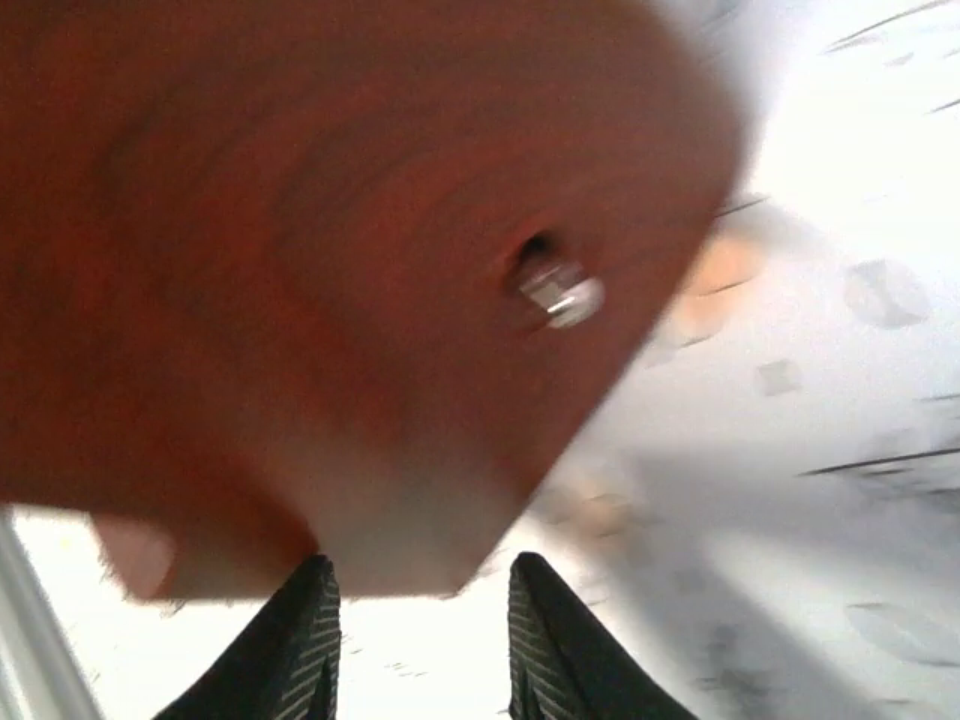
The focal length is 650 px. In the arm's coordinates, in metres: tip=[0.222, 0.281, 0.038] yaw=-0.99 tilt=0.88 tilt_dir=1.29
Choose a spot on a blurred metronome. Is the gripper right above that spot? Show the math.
Blurred metronome: at (230, 255)
Going straight down, the gripper lands at: (537, 571)
Error right in the picture ≈ 0.010 m (as if seen from straight overhead; perspective puts the point's pixel left of the landing spot)
Error up in the picture ≈ 0.038 m
Picture right, in the arm's axes = (cos(yaw), sin(yaw)) = (cos(-0.99), sin(-0.99)) = (0.549, -0.836)
Picture up, in the arm's axes = (-sin(yaw), cos(yaw)) = (0.836, 0.549)
Move = error right × picture right + error up × picture up = 0.010 × (0.549, -0.836) + 0.038 × (0.836, 0.549) = (0.037, 0.013) m
Goal = tip + move = (0.222, 0.281) + (0.037, 0.013) = (0.259, 0.294) m
Length of the move = √(0.037² + 0.013²) = 0.039 m
Lined up (within 0.02 m)? 0.039 ≥ 0.02, so no
